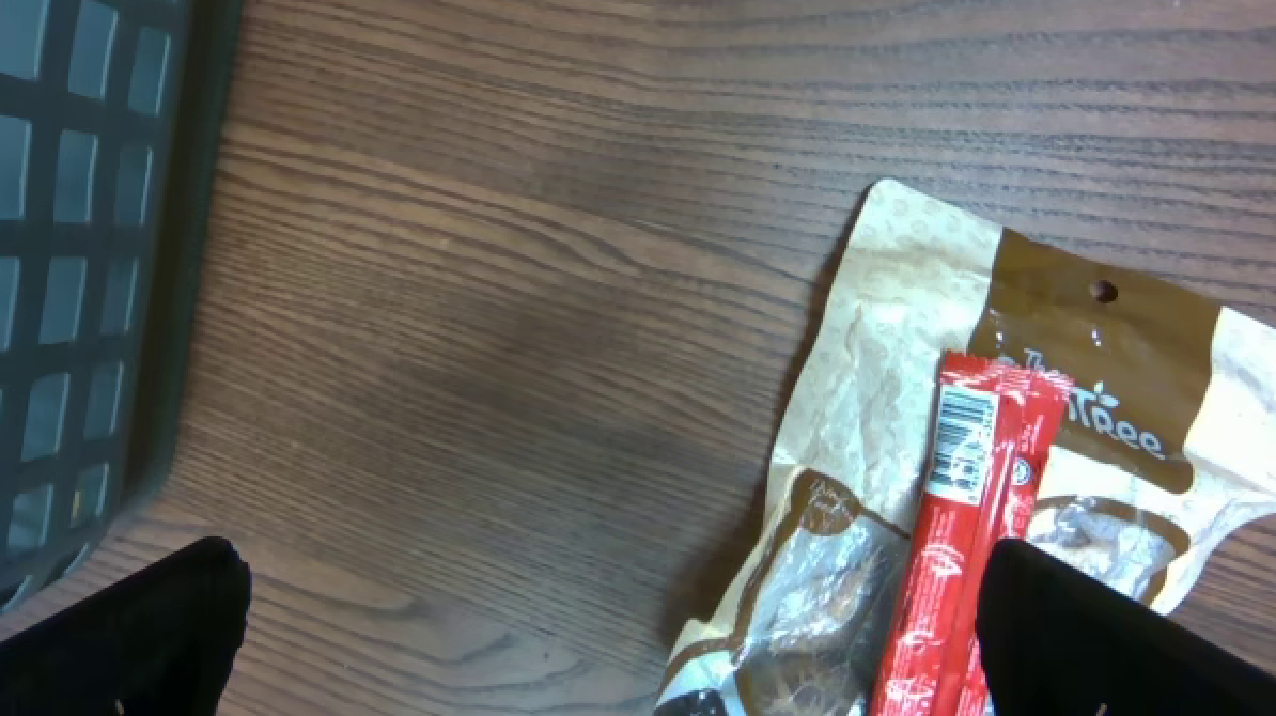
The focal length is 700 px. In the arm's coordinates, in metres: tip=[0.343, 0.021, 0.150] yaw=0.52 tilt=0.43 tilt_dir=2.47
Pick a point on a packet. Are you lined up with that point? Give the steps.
Packet: pixel (1165, 456)
Going straight down, the gripper lands at: (670, 403)
Gap right in the picture ≈ 0.151 m
Gap up in the picture ≈ -0.007 m
Picture right, in the arm's axes = (cos(yaw), sin(yaw)) = (cos(0.52), sin(0.52)) = (0.868, 0.497)
Picture up, in the arm's axes = (-sin(yaw), cos(yaw)) = (-0.497, 0.868)
Move = gap right * picture right + gap up * picture up = 0.151 * (0.868, 0.497) + (-0.007) * (-0.497, 0.868) = (0.135, 0.069) m
New position = tip + move = (0.343, 0.021) + (0.135, 0.069) = (0.478, 0.090) m
Length of the move = sqrt(0.135^2 + 0.069^2) = 0.152 m
Lined up (within 0.02 m)? 0.152 >= 0.02, so no
